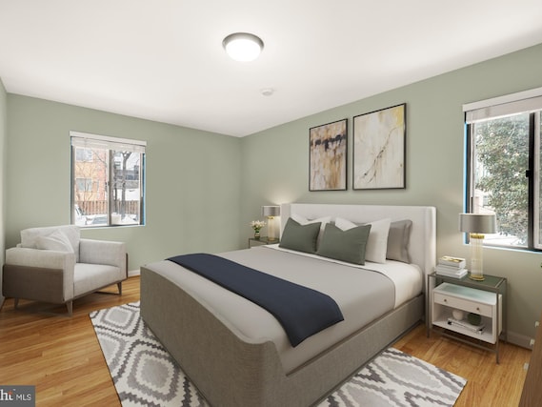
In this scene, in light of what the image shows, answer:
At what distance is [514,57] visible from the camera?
94.2 inches

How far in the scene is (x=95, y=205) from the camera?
13.6 ft

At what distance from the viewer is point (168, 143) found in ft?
15.3

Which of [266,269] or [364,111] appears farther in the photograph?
[364,111]

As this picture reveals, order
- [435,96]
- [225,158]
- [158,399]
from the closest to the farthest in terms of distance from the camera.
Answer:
[158,399] < [435,96] < [225,158]

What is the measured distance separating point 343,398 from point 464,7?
8.86 ft

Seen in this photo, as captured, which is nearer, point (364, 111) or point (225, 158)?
point (364, 111)

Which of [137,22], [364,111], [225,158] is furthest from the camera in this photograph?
[225,158]

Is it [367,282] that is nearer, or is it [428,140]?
[367,282]

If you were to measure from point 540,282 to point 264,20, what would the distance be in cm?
304

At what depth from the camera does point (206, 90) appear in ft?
10.8

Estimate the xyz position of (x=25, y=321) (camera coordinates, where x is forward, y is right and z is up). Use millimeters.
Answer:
(2790, -2447, -1177)

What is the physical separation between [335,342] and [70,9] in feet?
9.51

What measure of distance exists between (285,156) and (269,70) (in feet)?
6.50

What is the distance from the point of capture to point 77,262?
11.7 feet

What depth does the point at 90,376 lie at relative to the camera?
1971mm

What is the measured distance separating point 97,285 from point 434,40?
163 inches

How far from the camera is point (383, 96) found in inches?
130

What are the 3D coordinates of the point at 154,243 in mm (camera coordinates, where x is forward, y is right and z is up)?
(4571, -1906, -657)

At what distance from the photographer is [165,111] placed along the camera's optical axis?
411cm

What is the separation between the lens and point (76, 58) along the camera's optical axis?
261 cm

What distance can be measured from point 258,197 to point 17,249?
3.39 meters

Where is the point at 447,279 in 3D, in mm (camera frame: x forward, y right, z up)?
(2461, 1579, -683)
